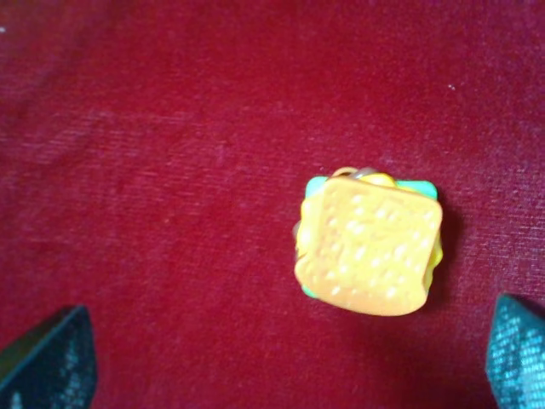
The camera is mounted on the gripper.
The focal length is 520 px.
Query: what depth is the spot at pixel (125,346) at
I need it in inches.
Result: Approximately 10.1 in.
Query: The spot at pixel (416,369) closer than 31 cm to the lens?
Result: Yes.
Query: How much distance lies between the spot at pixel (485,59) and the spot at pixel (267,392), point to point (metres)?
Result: Approximately 0.177 m.
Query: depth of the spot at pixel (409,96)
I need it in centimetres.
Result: Approximately 22.1 cm.
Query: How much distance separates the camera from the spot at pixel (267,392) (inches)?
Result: Approximately 9.8 in.
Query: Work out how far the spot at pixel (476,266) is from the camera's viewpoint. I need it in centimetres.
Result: Approximately 22.7 cm.
